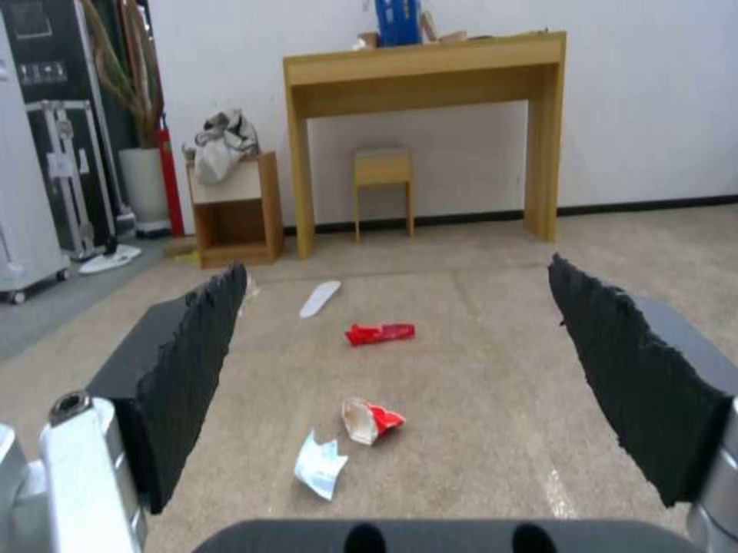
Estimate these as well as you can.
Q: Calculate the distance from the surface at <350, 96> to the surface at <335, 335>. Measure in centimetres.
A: 131 cm.
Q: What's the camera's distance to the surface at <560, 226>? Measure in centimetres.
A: 218 cm.
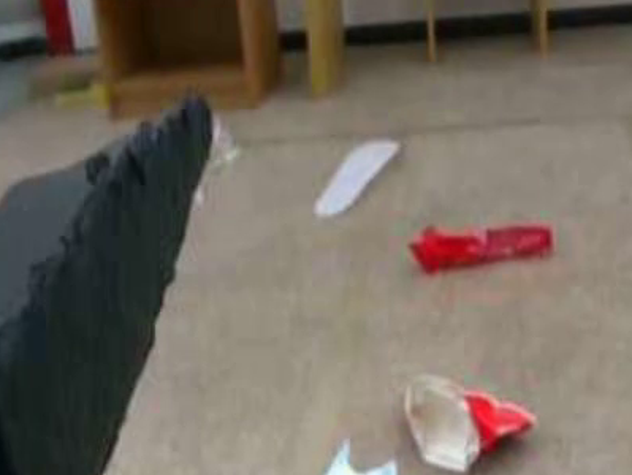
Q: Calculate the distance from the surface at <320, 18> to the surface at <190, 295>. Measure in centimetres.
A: 94 cm.
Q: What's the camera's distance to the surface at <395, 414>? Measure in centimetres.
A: 98 cm.
